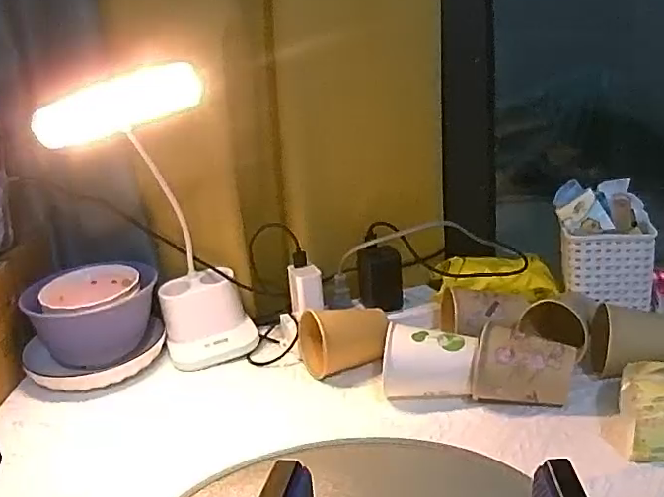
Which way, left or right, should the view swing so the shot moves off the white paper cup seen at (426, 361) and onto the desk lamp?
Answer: left
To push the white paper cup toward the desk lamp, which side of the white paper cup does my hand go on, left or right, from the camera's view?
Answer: right
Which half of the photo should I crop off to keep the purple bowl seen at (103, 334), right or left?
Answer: right
